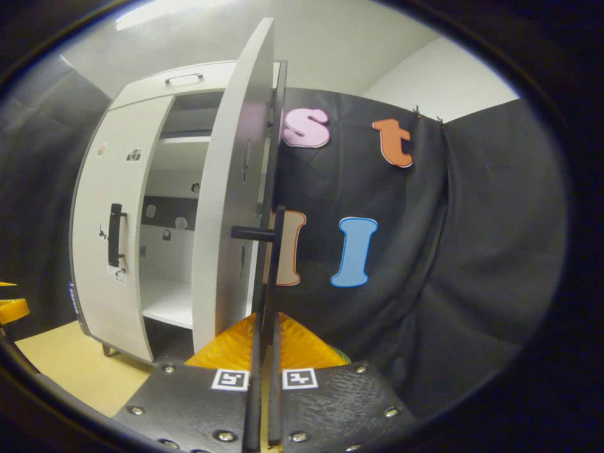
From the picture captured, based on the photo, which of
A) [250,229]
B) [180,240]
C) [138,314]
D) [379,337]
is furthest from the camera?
[379,337]

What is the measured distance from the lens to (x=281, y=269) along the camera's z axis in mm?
776

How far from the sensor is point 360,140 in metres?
0.779

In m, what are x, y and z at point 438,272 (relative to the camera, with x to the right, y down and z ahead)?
(0.653, 0.229, 0.768)

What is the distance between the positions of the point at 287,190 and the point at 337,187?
198 mm

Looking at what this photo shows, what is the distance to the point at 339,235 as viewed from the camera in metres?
0.784

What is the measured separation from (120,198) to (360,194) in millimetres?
794

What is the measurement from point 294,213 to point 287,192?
0.094 m

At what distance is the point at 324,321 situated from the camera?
0.815 meters

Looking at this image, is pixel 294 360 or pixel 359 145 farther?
pixel 359 145

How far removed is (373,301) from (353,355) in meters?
0.396

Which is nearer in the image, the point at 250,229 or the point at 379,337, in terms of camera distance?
the point at 250,229

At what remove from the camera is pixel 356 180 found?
777 millimetres

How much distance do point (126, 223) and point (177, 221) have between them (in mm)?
338

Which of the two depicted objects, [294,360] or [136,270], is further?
[136,270]

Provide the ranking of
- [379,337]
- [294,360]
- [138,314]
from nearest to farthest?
[294,360] < [138,314] < [379,337]

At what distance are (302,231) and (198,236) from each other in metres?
0.675

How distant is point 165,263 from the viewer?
63.1cm

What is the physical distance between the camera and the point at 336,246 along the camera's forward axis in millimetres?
787

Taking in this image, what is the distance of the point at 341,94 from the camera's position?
79.2cm

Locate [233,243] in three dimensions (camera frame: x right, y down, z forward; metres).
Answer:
(-0.048, 0.013, 0.135)

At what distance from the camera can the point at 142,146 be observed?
12.48 inches

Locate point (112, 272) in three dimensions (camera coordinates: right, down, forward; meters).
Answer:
(-0.441, 0.125, 0.304)
